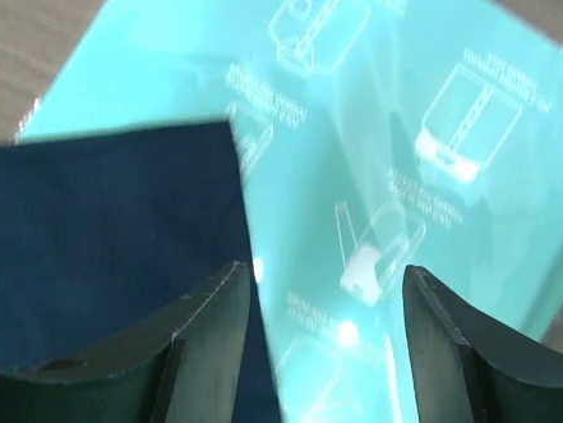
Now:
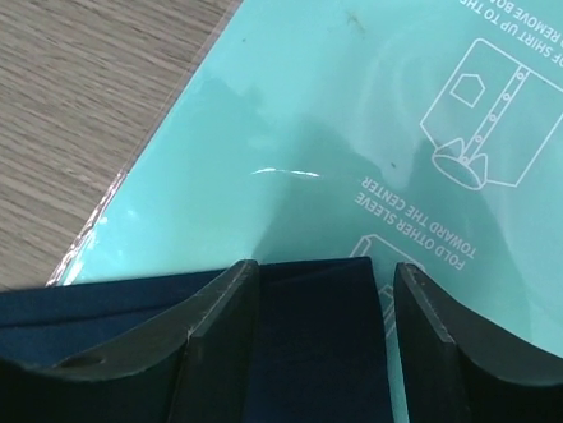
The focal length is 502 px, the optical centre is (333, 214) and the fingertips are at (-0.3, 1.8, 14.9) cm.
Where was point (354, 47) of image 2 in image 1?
out of view
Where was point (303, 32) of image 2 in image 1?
out of view
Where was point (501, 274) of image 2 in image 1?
[323, 128]
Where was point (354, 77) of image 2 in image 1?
out of view
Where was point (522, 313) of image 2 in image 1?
[338, 156]
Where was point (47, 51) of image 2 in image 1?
out of view
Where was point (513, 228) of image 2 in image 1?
[332, 97]
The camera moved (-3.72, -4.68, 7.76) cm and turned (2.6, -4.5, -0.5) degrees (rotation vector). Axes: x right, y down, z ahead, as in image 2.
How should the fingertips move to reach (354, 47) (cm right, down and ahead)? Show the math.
Match in image 1: out of view, so can't triangulate
Estimated depth ≈ 15.5 cm
Right of the camera = (x − centre x) × depth ÷ focal length = (354 − 333) × 15.5 ÷ 502 = 0.6 cm
Down from the camera = (y − centre y) × depth ÷ focal length = (47 − 214) × 15.5 ÷ 502 = -5.2 cm
From the fingertips = (right, down, depth) − fingertips = (0.6, -5.2, 15.5) − (-0.3, 1.8, 14.9) = (0.9, -7.0, 0.6) cm
Between the fingers? no
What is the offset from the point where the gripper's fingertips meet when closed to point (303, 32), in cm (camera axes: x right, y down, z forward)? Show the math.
Match in image 1: out of view, so can't triangulate
Estimated depth ≈ 15.7 cm
Right of the camera = (x − centre x) × depth ÷ focal length = (303 − 333) × 15.7 ÷ 502 = -0.9 cm
Down from the camera = (y − centre y) × depth ÷ focal length = (32 − 214) × 15.7 ÷ 502 = -5.7 cm
From the fingertips = (right, down, depth) − fingertips = (-0.9, -5.7, 15.7) − (-0.3, 1.8, 14.9) = (-0.6, -7.5, 0.8) cm
Between the fingers? no
